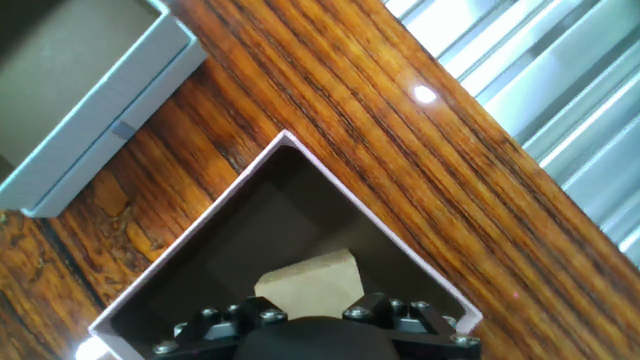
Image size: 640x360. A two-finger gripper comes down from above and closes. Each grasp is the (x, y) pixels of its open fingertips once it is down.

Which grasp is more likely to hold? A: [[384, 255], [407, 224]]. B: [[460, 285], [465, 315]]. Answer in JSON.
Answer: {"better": "A", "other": "finger_hits_object"}

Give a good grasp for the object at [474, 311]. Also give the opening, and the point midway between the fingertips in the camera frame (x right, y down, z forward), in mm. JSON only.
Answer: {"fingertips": [[418, 288], [444, 254]], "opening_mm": 34, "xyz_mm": [84, 74, 348]}

